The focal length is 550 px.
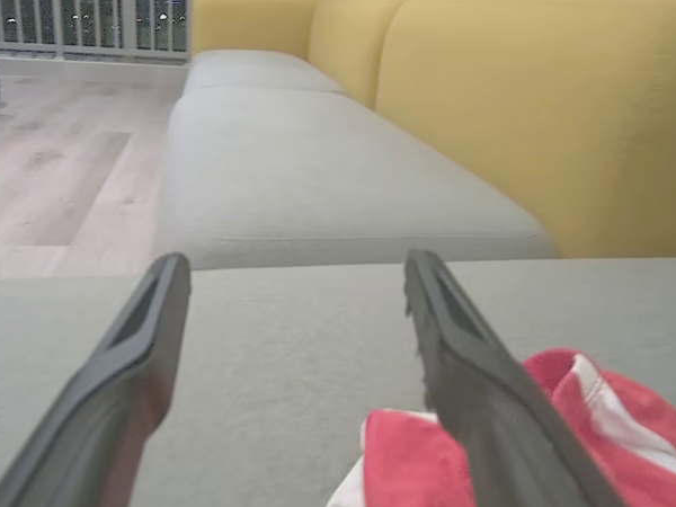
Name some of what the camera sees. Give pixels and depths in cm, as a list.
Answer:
- garment (417,501): 23.9 cm

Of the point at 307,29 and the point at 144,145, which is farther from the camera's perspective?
the point at 307,29

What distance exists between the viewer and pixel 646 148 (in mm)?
751

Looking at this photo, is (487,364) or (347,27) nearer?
(487,364)

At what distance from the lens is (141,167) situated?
197.1 centimetres

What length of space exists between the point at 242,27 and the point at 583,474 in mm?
3041

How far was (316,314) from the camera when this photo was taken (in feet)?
1.459

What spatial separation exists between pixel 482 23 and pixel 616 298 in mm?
780

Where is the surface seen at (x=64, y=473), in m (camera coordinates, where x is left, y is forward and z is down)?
(0.031, 0.061, 0.025)

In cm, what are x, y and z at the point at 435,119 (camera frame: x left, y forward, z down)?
(-23.0, 130.6, -31.7)

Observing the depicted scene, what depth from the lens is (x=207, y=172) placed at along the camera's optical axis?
84.7 cm

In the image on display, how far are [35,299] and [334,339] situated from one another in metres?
0.251

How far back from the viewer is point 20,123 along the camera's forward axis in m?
2.389

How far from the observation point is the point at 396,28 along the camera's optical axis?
5.279 ft

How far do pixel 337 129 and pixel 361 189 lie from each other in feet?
1.284

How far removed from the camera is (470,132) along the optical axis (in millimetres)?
1138

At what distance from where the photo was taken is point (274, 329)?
1.377 ft

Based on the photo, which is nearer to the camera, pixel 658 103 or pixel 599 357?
pixel 599 357
